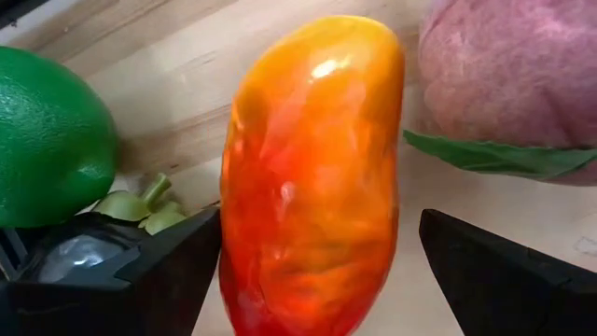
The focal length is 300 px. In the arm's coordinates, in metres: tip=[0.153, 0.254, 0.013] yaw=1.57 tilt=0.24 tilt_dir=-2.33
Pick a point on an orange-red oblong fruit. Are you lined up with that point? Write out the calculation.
Orange-red oblong fruit: at (312, 177)
Where the gripper would land: (328, 222)
Error right in the picture ~ -0.001 m
Error up in the picture ~ 0.023 m
Picture right, in the arm's axes = (cos(yaw), sin(yaw)) = (cos(1.57), sin(1.57)) = (0.001, 1.000)
Picture up, in the arm's axes = (-sin(yaw), cos(yaw)) = (-1.000, 0.001)
Move = error right * picture right + error up * picture up = -0.001 * (0.001, 1.000) + 0.023 * (-1.000, 0.001) = (-0.023, -0.001) m
Target = tip + move = (0.153, 0.254) + (-0.023, -0.001) = (0.130, 0.253) m
Distance to move = sqrt((-0.023)**2 + (-0.001)**2) = 0.023 m
Lined up (within 0.02 m)? 0.023 >= 0.02, so no
